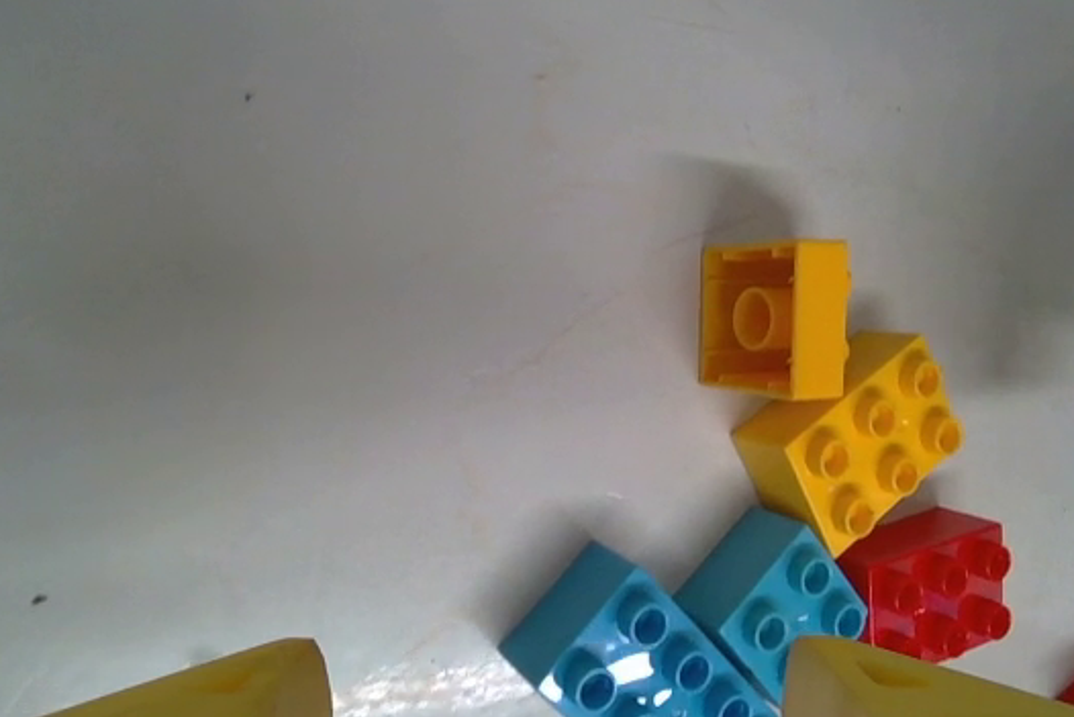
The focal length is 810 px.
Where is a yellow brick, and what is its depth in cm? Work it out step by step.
Location: (830, 462)
Edges: (768, 506), (940, 373)
Size in pixels = sqrt((940 - 768)**2 + (506 - 373)**2) = 217 px
Physical size ~ 5.1 cm
Distance from the camera = focal length * physical size / size in pixels = 810 * 5.1 / 217 = 19.0 cm
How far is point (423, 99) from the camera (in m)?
0.153
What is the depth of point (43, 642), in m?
0.133
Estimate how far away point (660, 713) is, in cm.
16.5
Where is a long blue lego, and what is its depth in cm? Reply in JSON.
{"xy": [607, 646], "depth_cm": 15.8}
